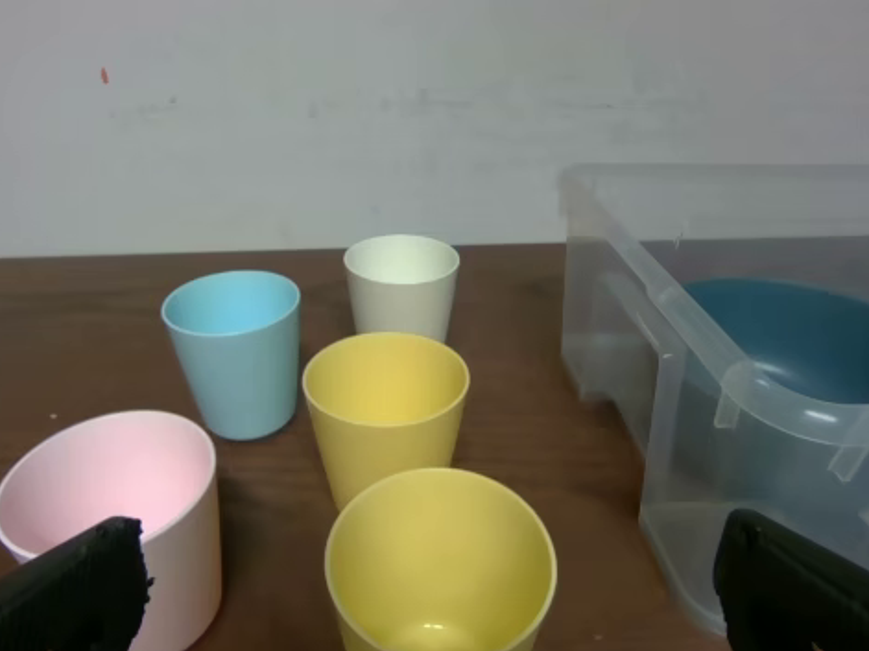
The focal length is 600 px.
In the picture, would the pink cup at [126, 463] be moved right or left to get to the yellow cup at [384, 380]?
Right.
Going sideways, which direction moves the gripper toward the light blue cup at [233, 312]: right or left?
Left.
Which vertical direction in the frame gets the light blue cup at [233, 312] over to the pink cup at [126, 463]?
Down.
